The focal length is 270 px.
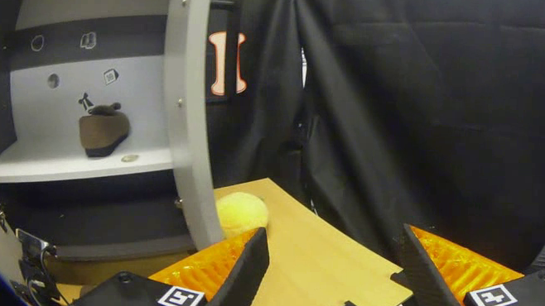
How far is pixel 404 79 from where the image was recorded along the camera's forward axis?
774 millimetres

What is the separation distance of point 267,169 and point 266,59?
0.582 m

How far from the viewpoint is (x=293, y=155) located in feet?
4.008

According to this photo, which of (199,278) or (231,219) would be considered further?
(231,219)

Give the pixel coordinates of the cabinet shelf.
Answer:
(68, 164)

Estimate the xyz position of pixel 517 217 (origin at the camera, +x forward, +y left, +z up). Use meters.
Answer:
(0.559, -0.754, -0.276)

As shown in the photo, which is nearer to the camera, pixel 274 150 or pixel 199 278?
pixel 199 278

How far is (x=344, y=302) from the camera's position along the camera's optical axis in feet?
1.498

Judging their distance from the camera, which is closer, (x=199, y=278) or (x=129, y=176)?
(x=199, y=278)

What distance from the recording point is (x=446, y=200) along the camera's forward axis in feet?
2.469

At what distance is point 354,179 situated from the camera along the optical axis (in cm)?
100.5

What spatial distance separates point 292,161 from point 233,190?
0.339 meters

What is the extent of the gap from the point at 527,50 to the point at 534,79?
10.5 centimetres

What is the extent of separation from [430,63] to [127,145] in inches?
35.08

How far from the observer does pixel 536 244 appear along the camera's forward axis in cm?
50.2

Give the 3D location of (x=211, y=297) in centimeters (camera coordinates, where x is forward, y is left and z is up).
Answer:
(8.7, 2.7, -6.3)

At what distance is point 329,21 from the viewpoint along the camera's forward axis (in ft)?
3.128

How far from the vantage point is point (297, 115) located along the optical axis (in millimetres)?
1177
